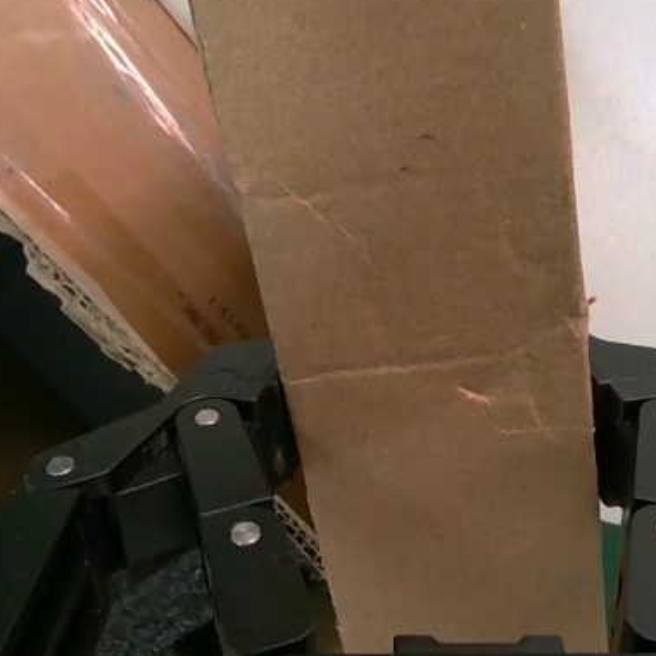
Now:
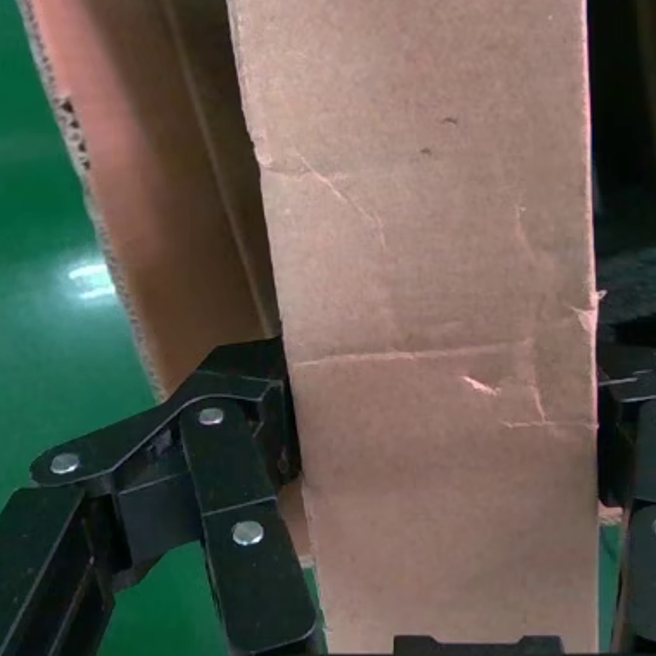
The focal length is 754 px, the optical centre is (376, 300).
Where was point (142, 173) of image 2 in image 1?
out of view
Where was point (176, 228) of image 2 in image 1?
out of view
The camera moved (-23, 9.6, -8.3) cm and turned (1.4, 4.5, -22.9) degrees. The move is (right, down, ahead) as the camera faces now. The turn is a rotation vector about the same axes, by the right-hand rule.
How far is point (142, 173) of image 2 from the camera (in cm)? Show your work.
Same point in image 1: out of view, so can't triangulate
Depth ~ 37.1 cm
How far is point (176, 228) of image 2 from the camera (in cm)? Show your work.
Same point in image 1: out of view, so can't triangulate
Depth ~ 39.8 cm
